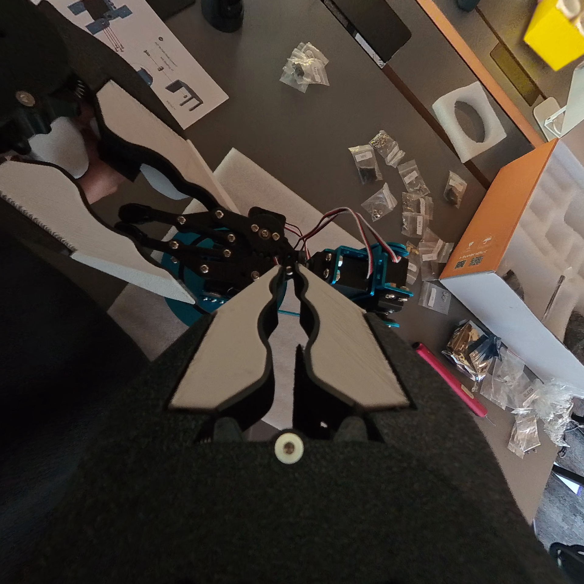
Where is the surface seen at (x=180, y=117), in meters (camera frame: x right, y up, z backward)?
(-0.143, 0.225, -0.316)

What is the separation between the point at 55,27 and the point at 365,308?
21.5 cm

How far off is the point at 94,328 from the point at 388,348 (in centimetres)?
28.6

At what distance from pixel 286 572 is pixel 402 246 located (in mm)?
176

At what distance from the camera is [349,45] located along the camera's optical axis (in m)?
0.402

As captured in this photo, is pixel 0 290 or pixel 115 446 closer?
pixel 115 446

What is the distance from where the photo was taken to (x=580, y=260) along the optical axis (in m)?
0.407

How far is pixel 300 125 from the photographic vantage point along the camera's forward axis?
363 mm

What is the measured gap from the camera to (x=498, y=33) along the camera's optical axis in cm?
93.1

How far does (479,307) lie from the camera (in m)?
0.398

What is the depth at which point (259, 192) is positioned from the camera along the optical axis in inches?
13.20

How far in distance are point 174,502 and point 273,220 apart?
0.473 feet

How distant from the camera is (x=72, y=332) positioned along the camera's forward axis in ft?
0.747

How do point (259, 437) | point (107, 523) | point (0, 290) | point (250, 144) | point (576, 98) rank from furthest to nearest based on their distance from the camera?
point (576, 98) → point (250, 144) → point (259, 437) → point (0, 290) → point (107, 523)

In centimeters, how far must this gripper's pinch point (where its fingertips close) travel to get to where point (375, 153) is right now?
35.0

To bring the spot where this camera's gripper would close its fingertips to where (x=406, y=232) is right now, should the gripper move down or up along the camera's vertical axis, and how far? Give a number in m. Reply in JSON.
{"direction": "up", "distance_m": 0.081}

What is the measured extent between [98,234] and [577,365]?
0.591 meters

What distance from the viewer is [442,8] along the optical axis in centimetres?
85.5

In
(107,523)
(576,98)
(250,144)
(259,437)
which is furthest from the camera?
(576,98)

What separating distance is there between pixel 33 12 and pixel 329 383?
0.638ft

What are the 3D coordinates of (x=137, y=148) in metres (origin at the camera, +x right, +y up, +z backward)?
(-0.083, 0.077, -0.132)

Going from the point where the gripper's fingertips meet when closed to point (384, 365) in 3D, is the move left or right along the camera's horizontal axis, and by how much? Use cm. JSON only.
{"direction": "right", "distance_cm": 2.9}

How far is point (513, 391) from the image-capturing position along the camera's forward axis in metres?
0.418

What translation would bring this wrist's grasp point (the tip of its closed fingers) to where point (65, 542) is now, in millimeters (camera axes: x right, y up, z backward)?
(-38, -58, 110)

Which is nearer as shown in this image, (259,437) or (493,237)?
(259,437)

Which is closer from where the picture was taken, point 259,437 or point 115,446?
point 115,446

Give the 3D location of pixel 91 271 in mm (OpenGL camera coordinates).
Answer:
(-223, 22, -272)
